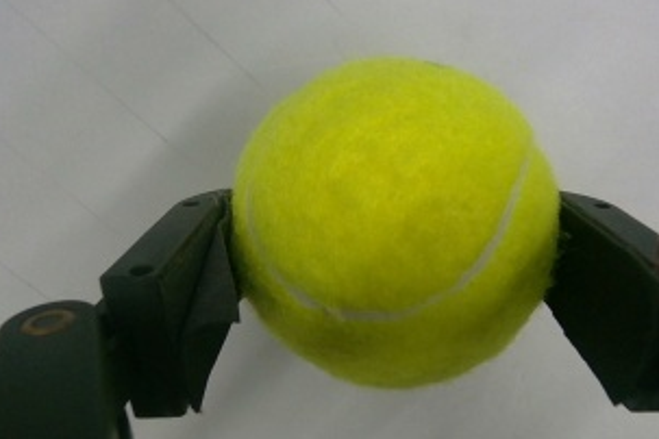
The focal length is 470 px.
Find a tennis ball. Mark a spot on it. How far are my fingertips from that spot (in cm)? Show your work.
Where the fingertips would meet: at (388, 232), depth ≈ 10.8 cm
Tennis ball: at (396, 196), depth ≈ 6.5 cm
Forward = object depth - fingertip depth = 6.5 - 10.8 = -4.3 cm
Right of the fingertips ≈ -0.1 cm
Down from the fingertips ≈ -0.3 cm
Straight-line distance = √(forward² + right² + down²) = √((-4.3)² + (-0.1)² + (-0.3)²) = 4.3 cm
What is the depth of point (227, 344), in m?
0.151
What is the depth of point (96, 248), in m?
0.140
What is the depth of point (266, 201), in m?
0.072
